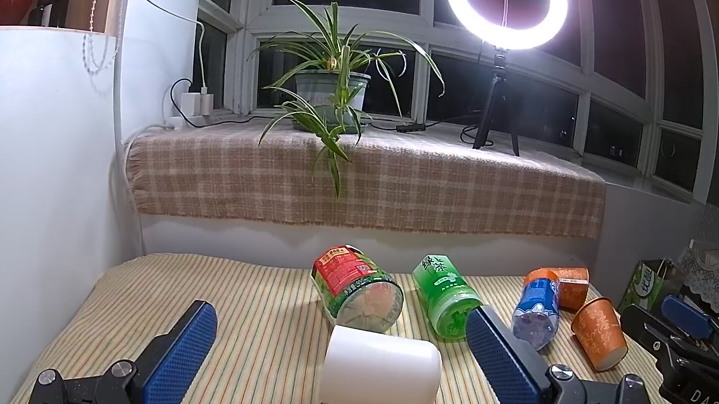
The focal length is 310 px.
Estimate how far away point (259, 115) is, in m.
1.099
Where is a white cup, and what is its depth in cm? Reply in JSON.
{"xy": [381, 369], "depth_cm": 22.0}
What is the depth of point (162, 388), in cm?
6.4
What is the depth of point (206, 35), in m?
0.779
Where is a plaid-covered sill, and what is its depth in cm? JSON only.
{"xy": [387, 183], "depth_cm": 45.6}
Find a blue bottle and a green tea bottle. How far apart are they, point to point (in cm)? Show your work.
Blue bottle: at (538, 308), depth ~ 29.5 cm
Green tea bottle: at (444, 297), depth ~ 32.8 cm
Difference in the image plane ~ 11.7 cm
Depth difference = 32.8 - 29.5 = 3.3 cm
Total distance = sqrt(difference in the image plane**2 + depth difference**2) = sqrt(11.7**2 + 3.3**2) = 12.2 cm
